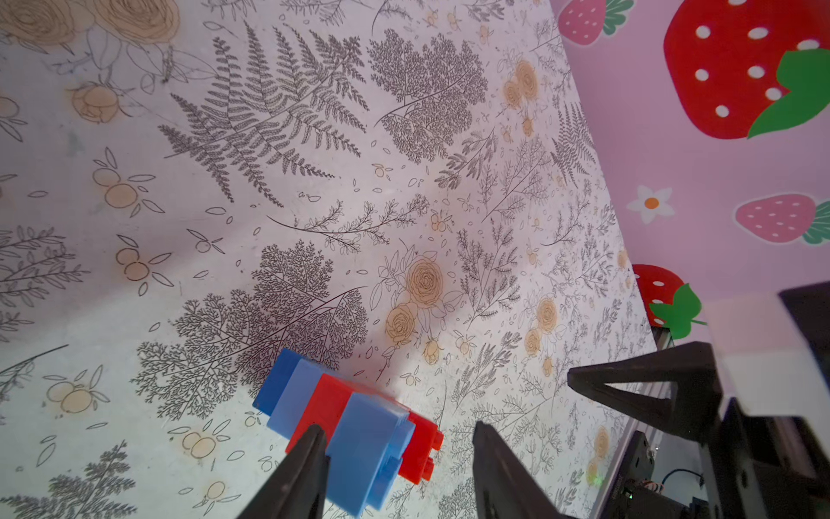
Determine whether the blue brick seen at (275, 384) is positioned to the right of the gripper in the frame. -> No.
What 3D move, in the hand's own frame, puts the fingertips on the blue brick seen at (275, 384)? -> Left: 73 millimetres / down: 41 millimetres / forward: 57 millimetres.
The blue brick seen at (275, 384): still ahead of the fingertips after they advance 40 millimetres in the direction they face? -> Yes.
